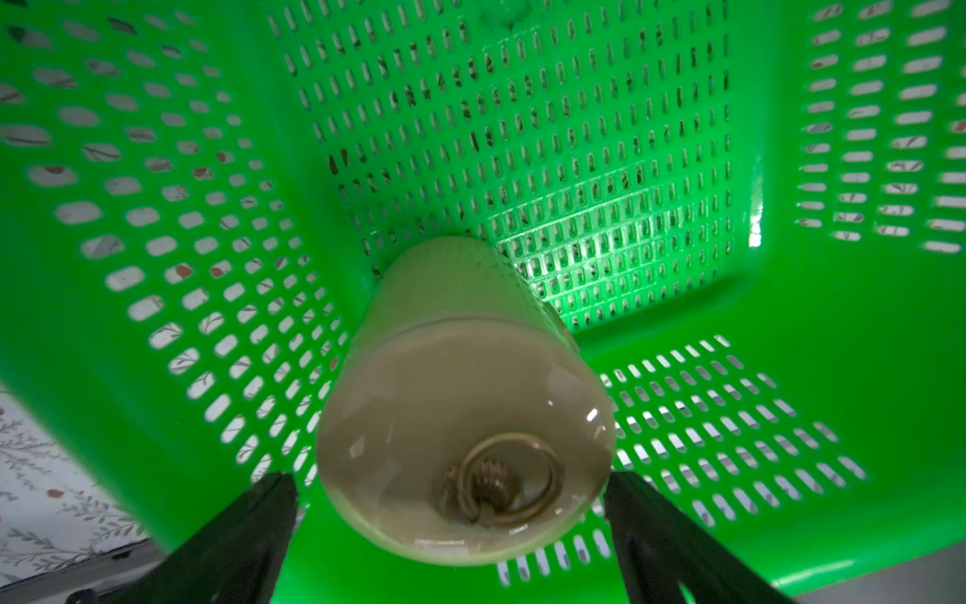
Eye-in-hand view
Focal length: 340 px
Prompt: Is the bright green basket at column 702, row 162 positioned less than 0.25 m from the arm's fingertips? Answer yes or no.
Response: Yes

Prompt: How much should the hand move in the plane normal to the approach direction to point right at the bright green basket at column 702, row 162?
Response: Right by 0.107 m; up by 0.071 m

